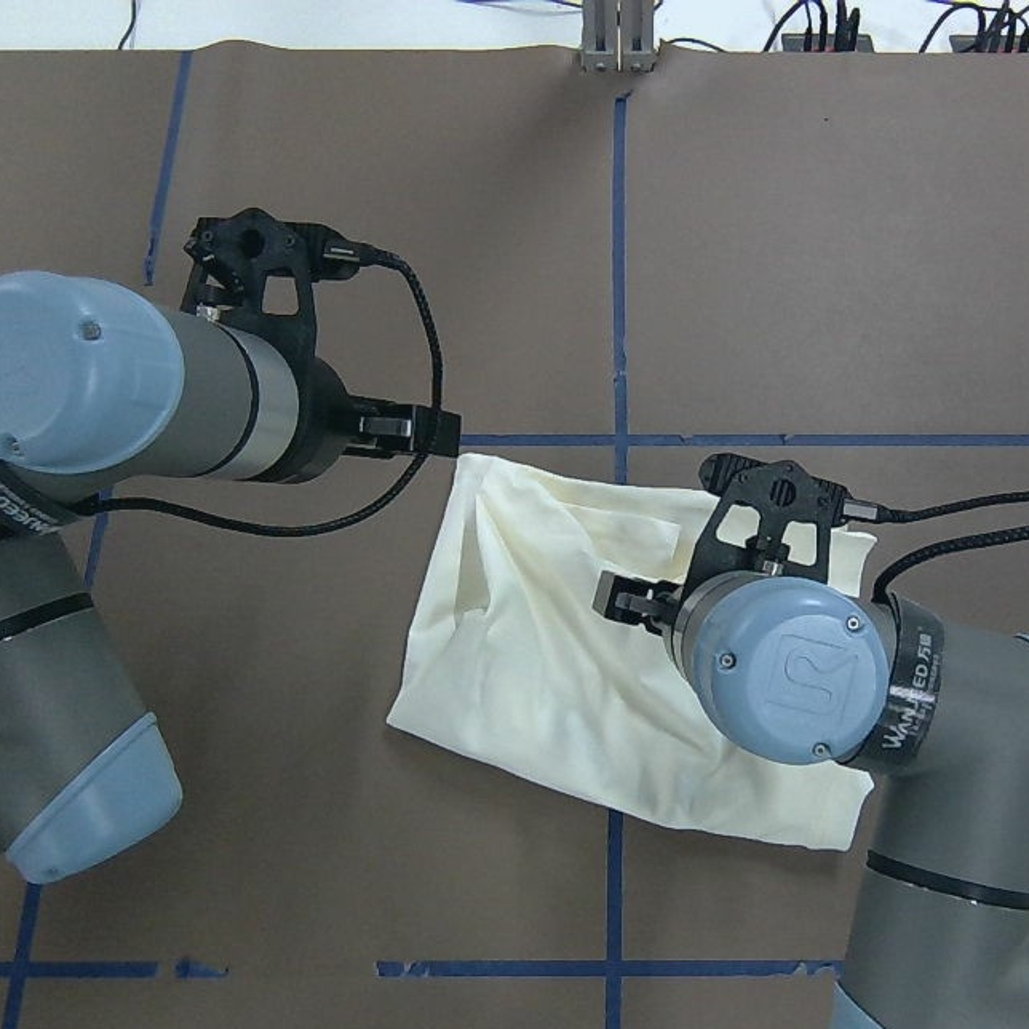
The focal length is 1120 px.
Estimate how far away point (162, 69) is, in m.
1.027
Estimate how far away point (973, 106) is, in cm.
102.5
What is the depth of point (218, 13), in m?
1.194
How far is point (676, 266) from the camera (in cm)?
96.3
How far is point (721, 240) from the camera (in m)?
0.974
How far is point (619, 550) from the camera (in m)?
0.819
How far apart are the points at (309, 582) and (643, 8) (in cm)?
57.2
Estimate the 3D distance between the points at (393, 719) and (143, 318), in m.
0.422
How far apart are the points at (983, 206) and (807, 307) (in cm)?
19.2
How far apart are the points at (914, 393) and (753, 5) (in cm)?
55.6
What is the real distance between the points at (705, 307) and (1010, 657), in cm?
53.2
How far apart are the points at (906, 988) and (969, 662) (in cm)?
14.1
